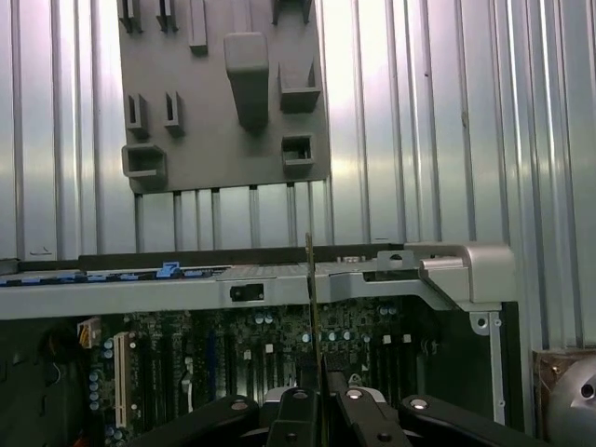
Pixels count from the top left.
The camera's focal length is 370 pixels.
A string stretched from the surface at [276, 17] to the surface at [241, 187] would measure 18.3cm.
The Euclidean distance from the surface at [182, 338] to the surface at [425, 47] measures 40.8cm.
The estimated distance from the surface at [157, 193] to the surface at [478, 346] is 32.1cm.
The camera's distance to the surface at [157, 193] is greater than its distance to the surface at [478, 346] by 13.6cm.
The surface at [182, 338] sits 35.8cm from the camera.
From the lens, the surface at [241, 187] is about 38.8cm away.
